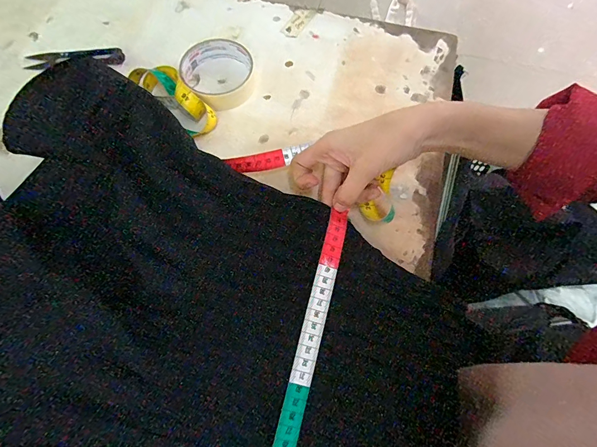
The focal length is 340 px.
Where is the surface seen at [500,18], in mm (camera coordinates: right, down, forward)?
(902, -915, 1533)

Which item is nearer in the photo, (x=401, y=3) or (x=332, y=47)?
(x=332, y=47)

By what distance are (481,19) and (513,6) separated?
129 millimetres

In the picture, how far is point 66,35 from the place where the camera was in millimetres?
428

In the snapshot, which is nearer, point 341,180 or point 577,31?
point 341,180

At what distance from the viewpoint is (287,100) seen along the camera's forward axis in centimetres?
39.4

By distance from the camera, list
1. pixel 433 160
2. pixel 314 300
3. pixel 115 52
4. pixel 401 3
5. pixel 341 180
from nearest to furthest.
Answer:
1. pixel 314 300
2. pixel 341 180
3. pixel 433 160
4. pixel 115 52
5. pixel 401 3

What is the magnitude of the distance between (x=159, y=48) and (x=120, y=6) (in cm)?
9.0

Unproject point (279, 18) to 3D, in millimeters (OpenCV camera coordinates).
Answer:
(-24, -263, 440)

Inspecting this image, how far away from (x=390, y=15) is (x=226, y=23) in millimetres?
1283

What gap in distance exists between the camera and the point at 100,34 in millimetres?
428

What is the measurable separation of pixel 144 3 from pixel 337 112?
295 mm

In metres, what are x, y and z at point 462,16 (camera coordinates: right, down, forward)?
(0.764, -0.961, 1.597)

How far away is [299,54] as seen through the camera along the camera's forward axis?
1.369 feet

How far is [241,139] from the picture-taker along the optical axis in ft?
1.24

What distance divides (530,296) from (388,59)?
547mm

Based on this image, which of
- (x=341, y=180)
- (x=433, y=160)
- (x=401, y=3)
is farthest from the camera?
(x=401, y=3)

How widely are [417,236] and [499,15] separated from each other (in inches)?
66.99

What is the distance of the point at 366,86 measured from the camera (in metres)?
0.40

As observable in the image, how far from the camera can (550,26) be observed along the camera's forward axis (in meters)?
1.48

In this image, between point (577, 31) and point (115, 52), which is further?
point (577, 31)

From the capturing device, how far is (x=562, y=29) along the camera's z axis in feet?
4.84

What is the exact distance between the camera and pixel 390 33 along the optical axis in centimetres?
43.2
